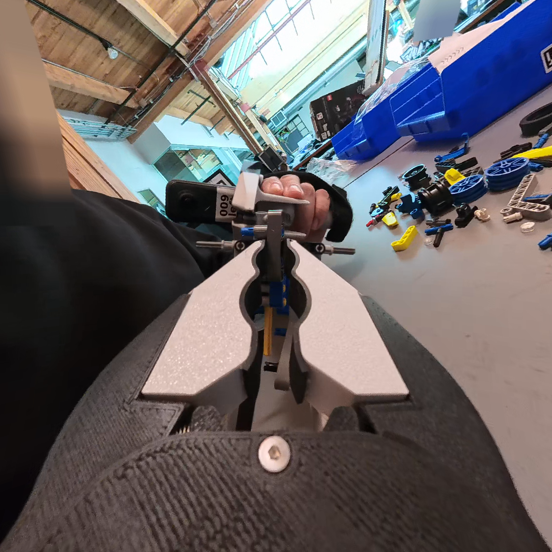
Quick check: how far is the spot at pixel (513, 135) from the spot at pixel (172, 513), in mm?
roughly 451 millimetres
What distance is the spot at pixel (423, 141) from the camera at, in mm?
roughly 532 millimetres
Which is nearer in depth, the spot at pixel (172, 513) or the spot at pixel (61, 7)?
the spot at pixel (172, 513)
